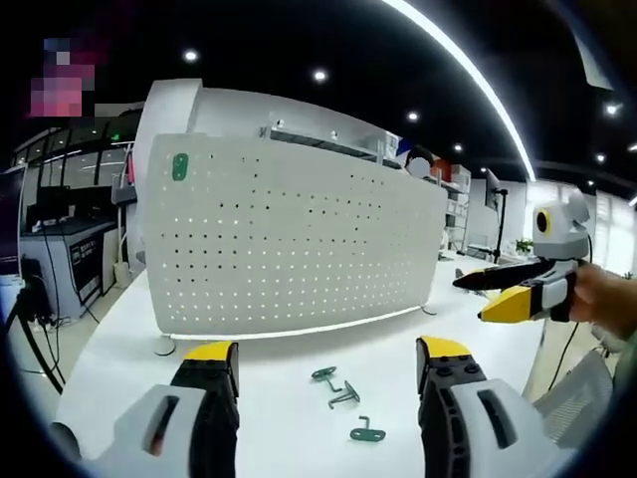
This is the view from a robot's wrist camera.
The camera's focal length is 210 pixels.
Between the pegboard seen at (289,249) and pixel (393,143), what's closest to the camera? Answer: the pegboard seen at (289,249)
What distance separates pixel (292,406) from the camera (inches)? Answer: 8.9 in
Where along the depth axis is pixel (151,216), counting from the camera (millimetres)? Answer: 255 mm
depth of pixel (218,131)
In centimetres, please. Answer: 219.0 cm
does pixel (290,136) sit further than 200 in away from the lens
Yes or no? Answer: no
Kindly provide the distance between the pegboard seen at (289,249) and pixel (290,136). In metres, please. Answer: 2.203 m
